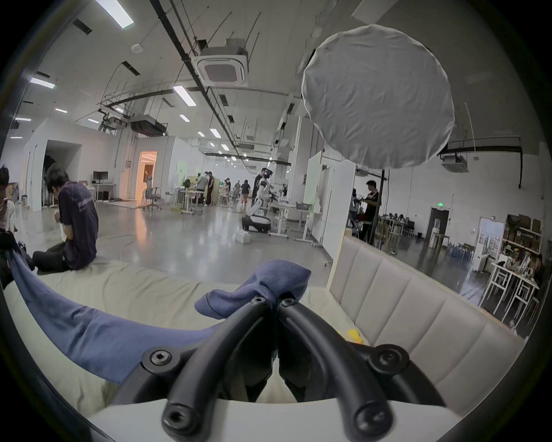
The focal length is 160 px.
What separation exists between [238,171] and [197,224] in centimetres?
357.1

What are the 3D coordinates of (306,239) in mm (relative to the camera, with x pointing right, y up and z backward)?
(717, -433, -3806)

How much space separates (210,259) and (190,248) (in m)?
0.52

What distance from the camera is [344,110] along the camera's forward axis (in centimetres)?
67.5

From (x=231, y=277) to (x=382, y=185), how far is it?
5.767 ft

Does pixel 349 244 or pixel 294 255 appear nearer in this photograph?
pixel 349 244

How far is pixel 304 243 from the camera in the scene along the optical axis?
11.717ft

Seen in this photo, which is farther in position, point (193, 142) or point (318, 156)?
point (193, 142)

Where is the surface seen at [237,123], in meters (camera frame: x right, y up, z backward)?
(-1.791, 4.495, -6.501)

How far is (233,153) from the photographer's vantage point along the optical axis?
6715 millimetres

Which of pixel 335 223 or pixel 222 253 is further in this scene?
pixel 335 223

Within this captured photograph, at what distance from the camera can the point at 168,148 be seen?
5278mm

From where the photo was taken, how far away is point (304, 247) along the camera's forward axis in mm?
3289

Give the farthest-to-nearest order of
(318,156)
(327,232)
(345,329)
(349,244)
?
(318,156), (327,232), (349,244), (345,329)

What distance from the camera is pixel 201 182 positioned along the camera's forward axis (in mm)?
5751

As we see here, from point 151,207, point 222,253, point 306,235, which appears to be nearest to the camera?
point 222,253

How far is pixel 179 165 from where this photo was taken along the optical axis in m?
5.82

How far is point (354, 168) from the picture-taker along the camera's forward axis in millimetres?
2160

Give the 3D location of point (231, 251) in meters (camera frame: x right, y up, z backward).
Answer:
(-0.710, -0.484, -2.515)

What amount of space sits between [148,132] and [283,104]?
220.06 inches

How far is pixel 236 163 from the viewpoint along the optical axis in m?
6.55

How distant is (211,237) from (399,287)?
122.02 inches

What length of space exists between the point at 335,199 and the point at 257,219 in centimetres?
186.5
